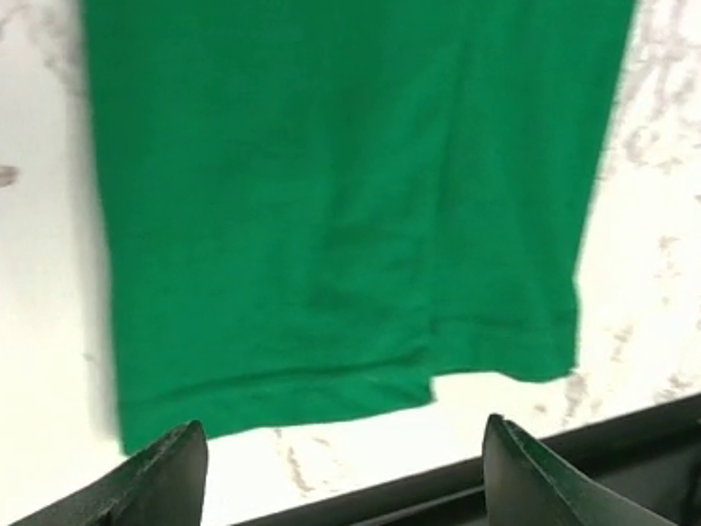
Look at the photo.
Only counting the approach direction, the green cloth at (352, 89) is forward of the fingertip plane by 13cm.
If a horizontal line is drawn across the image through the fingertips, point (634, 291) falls above it.
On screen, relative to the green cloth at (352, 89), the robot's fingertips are lower.
